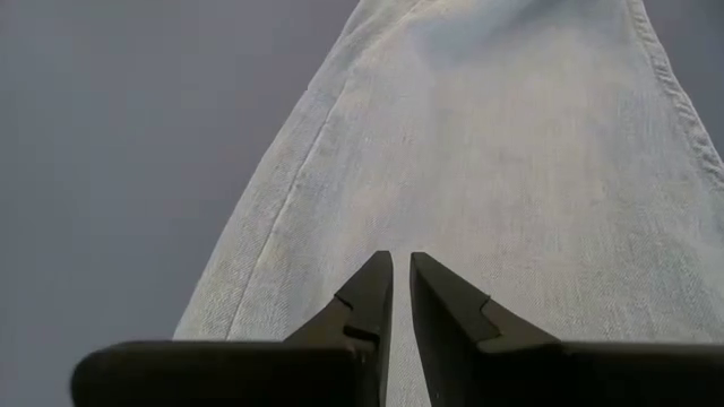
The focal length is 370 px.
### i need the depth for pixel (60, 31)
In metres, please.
Its depth is about 0.294 metres.

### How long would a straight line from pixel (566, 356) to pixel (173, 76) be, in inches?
It's about 11.9 inches.

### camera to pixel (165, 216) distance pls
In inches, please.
About 8.2 inches from the camera.

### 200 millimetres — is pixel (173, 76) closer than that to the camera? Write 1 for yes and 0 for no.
0

